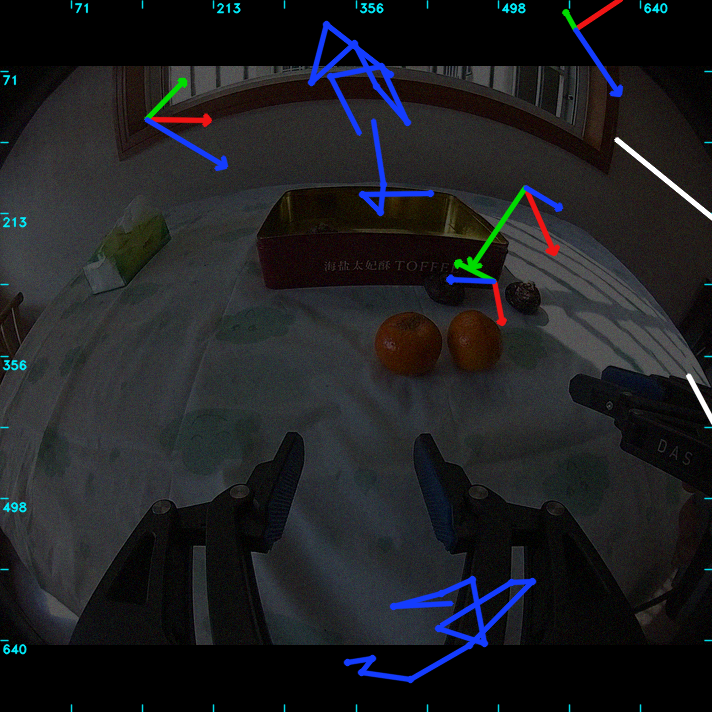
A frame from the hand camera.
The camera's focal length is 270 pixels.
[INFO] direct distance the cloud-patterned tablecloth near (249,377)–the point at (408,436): 10.7 centimeters
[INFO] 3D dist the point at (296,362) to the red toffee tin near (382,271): 11.3 centimeters
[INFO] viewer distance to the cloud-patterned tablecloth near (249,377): 17.0 centimeters
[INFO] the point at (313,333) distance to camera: 19.7 centimeters
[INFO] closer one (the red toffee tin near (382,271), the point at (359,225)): The red toffee tin near (382,271)
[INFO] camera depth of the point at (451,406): 15.9 centimeters
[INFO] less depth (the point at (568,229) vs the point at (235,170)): The point at (568,229)
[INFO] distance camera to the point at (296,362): 17.9 centimeters
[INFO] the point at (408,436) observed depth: 14.7 centimeters
